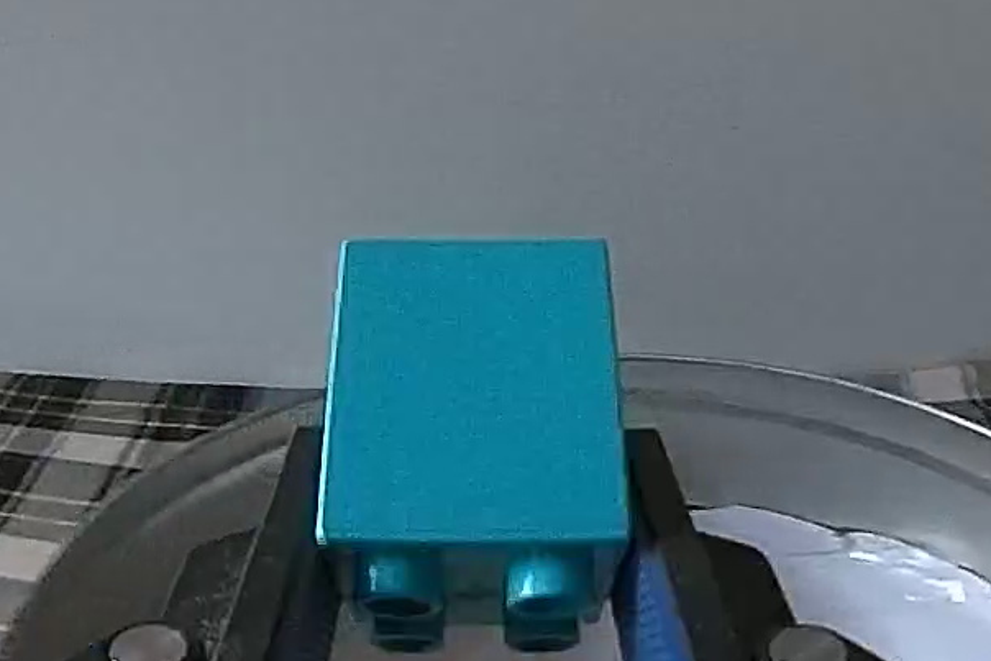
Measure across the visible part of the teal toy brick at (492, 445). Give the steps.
Actual size ~ 3.0 cm
Edges: (322, 445), (622, 445)
Size in the image = 622 - 322 = 300 px
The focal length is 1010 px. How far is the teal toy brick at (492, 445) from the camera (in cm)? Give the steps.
Depth = focal length * actual size / size in the image = 1010 * 3.0 / 300 = 10.1 cm
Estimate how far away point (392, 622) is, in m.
0.101
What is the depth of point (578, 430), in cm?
10.1
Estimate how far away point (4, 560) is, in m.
0.288
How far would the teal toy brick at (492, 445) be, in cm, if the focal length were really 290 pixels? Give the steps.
Depth = focal length * actual size / size in the image = 290 * 3.0 / 300 = 2.9 cm
